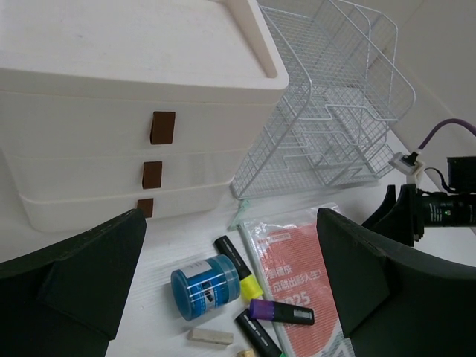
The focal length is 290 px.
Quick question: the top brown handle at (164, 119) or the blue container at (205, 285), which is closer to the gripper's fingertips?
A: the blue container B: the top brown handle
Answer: B
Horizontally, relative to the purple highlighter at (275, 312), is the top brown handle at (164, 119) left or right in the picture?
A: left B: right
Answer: A
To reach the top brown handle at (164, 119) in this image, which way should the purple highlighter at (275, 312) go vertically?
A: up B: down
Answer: A
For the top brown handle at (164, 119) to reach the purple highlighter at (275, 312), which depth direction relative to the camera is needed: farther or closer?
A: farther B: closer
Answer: A
